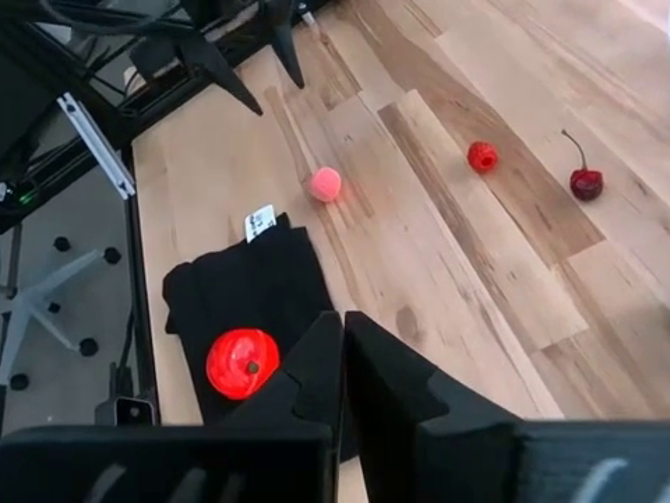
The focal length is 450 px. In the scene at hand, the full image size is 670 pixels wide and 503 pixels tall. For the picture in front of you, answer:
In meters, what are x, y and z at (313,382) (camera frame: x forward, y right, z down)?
(0.070, -0.003, 0.020)

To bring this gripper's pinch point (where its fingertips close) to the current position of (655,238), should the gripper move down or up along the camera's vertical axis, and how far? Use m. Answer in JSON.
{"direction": "up", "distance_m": 0.028}

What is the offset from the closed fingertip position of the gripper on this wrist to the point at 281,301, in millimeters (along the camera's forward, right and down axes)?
(295, -51, 25)

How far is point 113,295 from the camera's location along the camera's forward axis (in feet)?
5.651

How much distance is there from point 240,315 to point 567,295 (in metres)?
0.262

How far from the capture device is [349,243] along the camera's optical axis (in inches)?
16.37

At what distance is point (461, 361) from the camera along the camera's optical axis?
1.099 ft

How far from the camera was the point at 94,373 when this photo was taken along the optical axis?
62.71 inches

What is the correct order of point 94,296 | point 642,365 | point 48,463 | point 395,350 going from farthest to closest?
point 94,296
point 642,365
point 395,350
point 48,463

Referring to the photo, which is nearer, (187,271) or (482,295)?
(482,295)

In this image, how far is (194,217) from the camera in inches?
20.35

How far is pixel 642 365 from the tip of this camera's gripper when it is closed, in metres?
0.267

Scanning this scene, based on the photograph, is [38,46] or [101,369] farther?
[101,369]

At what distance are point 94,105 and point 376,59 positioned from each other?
0.377 m

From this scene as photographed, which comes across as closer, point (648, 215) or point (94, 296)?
point (648, 215)

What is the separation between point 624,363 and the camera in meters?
0.296

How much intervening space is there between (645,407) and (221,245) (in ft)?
1.244

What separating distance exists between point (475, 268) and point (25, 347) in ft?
6.765

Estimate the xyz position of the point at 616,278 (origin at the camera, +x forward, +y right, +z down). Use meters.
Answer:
(0.319, 0.189, 0.018)

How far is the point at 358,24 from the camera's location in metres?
0.545

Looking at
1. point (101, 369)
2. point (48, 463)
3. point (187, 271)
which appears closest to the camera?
point (48, 463)

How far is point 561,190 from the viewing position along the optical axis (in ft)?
1.181

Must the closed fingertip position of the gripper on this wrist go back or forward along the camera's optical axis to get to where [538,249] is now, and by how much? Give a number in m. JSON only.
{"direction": "forward", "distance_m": 0.238}

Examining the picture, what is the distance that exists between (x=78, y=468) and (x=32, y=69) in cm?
63.6

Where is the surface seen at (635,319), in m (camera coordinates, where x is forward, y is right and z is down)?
(0.304, 0.193, 0.044)

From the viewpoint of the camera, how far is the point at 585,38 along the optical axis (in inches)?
16.09

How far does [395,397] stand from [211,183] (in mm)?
499
